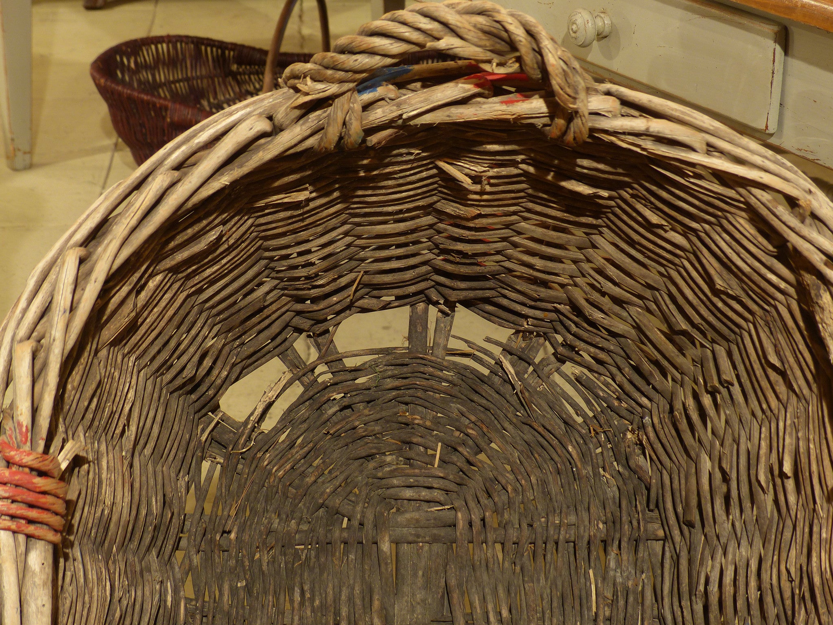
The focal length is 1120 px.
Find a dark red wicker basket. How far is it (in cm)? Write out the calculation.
Pixel: (175, 85)
Opposite edges: (107, 101), (311, 55)
Size in pixels = √((311 − 107)² + (101 − 55)²) = 209 px
Real size ≈ 36.0 cm
Distance = focal length × real size / size in pixels = 1120 × 36.0 / 209 = 192.9 cm
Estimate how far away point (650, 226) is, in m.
1.20
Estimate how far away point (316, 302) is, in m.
1.35
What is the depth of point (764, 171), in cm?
107.1
